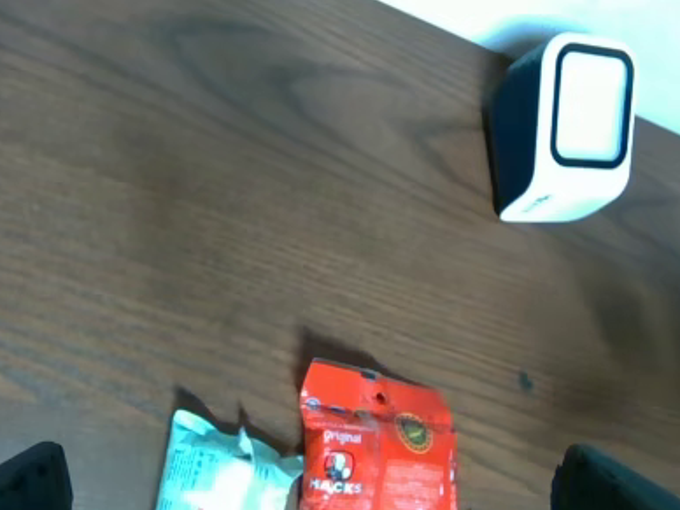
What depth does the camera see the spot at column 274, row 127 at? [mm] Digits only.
406

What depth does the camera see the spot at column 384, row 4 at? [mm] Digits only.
469

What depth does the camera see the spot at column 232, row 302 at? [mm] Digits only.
365

